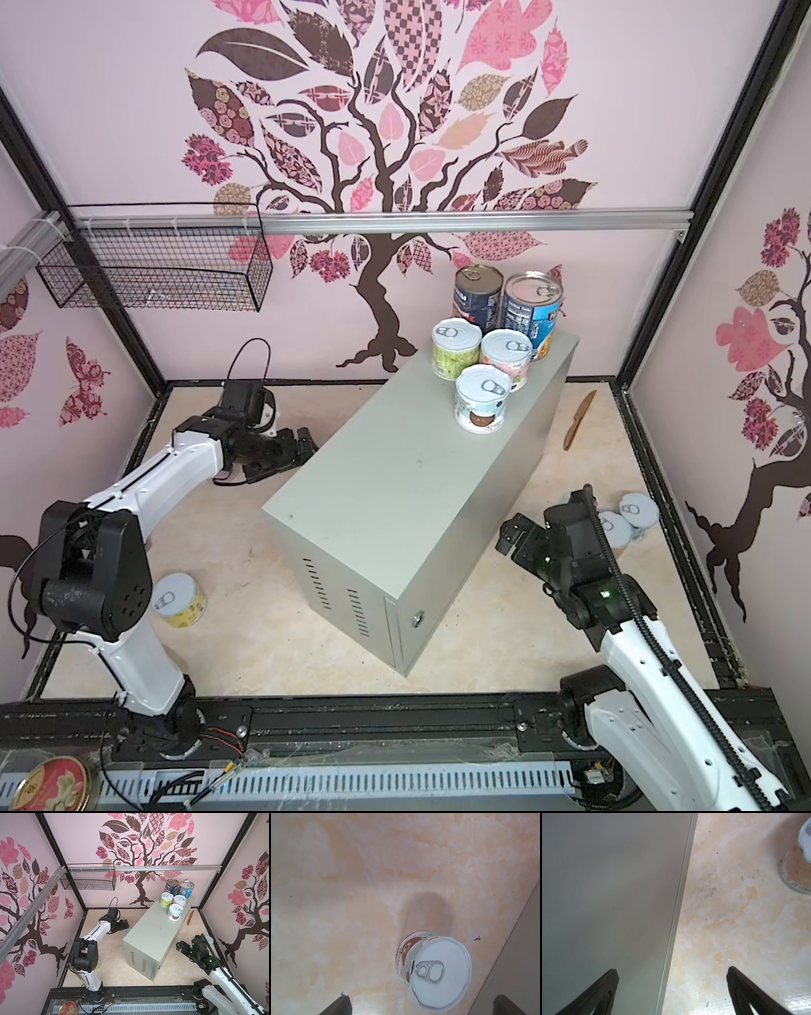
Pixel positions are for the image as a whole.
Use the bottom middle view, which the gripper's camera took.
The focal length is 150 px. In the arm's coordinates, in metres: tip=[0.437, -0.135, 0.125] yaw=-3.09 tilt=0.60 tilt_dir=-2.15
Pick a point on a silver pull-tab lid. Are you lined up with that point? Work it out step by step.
Silver pull-tab lid: at (436, 975)
Where the gripper would land, going straight down: (386, 962)
Offset right in the picture ≈ 0.042 m
Offset up in the picture ≈ -0.004 m
Picture right, in the arm's axes = (cos(yaw), sin(yaw)) = (cos(-3.09), sin(-3.09)) = (-0.999, -0.052)
Picture up, in the arm's axes = (-sin(yaw), cos(yaw)) = (0.052, -0.999)
Move = offset right × picture right + offset up × picture up = 0.042 × (-0.999, -0.052) + (-0.004) × (0.052, -0.999) = (-0.042, 0.002) m
Goal = tip + move = (0.437, -0.135) + (-0.042, 0.002) = (0.395, -0.133) m
Distance to move = √((-0.042)² + 0.002²) = 0.042 m
Lined up (within 0.02 m)? 0.042 ≥ 0.02, so no
